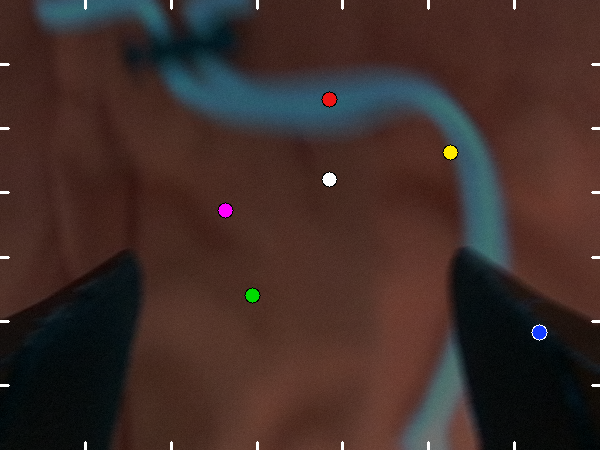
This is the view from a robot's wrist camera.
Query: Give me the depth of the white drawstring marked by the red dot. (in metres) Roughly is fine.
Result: Its depth is about 0.17m.
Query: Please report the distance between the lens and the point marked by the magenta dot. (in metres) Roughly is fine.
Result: Looks like 0.18m.
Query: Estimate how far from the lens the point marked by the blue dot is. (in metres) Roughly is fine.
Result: It's about 0.10m away.
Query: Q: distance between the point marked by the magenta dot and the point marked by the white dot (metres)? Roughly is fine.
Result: I get 0.03m.
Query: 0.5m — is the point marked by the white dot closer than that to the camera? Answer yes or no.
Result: Yes.
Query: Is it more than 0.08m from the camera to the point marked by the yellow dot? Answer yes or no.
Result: Yes.
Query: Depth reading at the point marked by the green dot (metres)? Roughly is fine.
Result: Approximately 0.19m.
